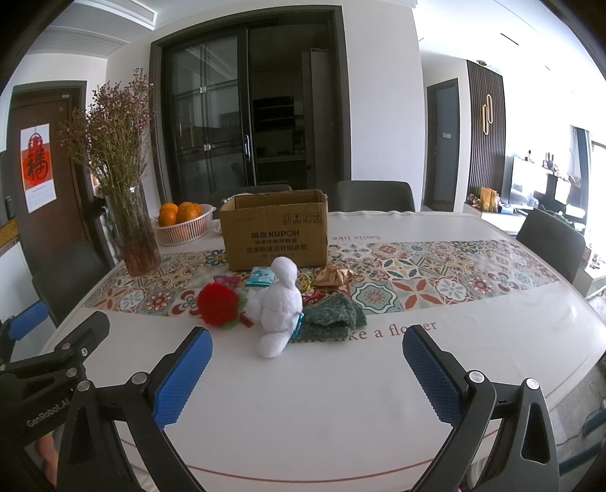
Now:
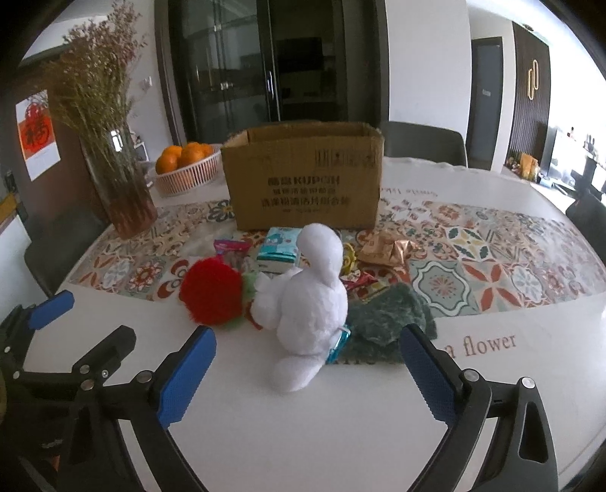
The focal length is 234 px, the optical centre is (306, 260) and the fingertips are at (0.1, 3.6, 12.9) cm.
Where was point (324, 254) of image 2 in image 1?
[285, 271]
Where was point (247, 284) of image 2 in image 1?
[241, 298]
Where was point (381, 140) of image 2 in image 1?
[325, 204]
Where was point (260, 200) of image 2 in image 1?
[246, 248]
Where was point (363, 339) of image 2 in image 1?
[314, 324]
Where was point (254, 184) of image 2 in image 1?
[242, 237]
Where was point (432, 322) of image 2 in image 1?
[363, 316]
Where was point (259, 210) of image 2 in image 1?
[245, 255]
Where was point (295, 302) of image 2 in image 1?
[271, 299]
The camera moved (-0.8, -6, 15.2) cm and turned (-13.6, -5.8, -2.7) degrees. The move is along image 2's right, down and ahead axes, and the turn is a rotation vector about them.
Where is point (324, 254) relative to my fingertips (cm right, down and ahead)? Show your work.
Match in image 1: (285, 271)
Lens distortion: small
Without the rotation = (285, 271) rotated by (13.6, 5.8, 2.7) degrees = (310, 214)
Shift in y = 214 - 254 = -40 px
Pixels from centre = 214 - 260 = -46 px
Depth = (focal length * move down - pixels from centre * move ahead) / shift = (234 * (-6) - (-46) * 15.2) / (-40) = (-1404 - (-699.2)) / (-40) = -704.8 / (-40) = 17.6 cm
Right of the camera = (x - centre x) * depth / focal length = (324 - 306) * 17.6 / 234 = 1.4 cm
Down from the camera = (y - centre y) * depth / focal length = (254 - 260) * 17.6 / 234 = -0.5 cm
Offset = (right, down, depth) - fingertips = (1.4, -0.5, 17.6) - (0.1, 3.6, 12.9) = (1.3, -4.1, 4.7) cm
Between the fingers? no
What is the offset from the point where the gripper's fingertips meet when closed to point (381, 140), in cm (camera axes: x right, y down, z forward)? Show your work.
Match in image 1: (325, 204)
Lens distortion: too large to triangulate
Depth by eye ≈ 27.0 cm
Right of the camera ≈ 9.9 cm
Down from the camera ≈ -15.9 cm
Offset = (right, down, depth) - fingertips = (9.9, -15.9, 27.0) - (0.1, 3.6, 12.9) = (9.8, -19.5, 14.1) cm
Between the fingers? no
